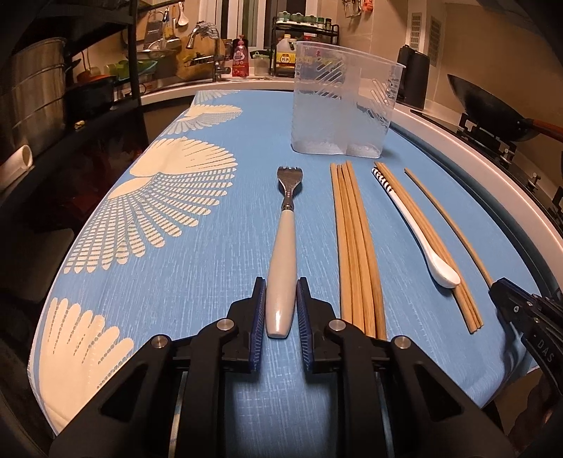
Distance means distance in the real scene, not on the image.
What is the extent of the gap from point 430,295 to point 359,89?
0.820ft

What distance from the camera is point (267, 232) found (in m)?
0.165

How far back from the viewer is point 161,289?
11.9 cm

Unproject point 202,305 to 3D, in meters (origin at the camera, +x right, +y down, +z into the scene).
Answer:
(-0.046, 0.045, 0.115)

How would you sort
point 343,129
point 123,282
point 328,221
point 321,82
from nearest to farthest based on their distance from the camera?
point 123,282 < point 328,221 < point 321,82 < point 343,129

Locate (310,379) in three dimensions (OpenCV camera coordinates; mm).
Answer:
(14, 74, 88)

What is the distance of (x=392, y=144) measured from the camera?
349 millimetres

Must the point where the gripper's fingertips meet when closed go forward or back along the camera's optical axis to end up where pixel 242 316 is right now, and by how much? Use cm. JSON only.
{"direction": "back", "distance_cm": 4.3}

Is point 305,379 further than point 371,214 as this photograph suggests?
No

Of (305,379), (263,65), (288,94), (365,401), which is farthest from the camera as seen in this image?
(263,65)

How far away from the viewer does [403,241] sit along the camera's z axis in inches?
6.44

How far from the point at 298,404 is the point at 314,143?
0.285 meters

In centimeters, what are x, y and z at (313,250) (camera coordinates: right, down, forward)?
(2.2, 1.5, 15.4)

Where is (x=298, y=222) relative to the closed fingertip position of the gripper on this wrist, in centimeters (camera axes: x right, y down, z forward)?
(1.3, -4.0, 4.5)

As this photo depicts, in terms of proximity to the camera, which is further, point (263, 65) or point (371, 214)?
point (263, 65)

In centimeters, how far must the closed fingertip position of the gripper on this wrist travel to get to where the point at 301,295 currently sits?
2.8

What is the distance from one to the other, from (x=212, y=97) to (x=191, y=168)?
45.5cm

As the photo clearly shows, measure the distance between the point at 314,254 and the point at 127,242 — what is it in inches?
5.81

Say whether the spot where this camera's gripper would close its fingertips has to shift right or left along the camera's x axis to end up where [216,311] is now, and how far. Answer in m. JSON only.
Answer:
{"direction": "left", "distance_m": 0.037}

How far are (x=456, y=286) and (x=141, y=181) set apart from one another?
1.069 feet

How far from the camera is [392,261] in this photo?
0.147m

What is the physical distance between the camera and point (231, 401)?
0.250 ft

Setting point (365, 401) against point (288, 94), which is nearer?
point (365, 401)

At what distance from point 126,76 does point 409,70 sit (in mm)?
1363

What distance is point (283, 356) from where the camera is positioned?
0.319 feet

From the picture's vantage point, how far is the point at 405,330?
10.6 cm

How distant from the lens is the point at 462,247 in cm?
16.3
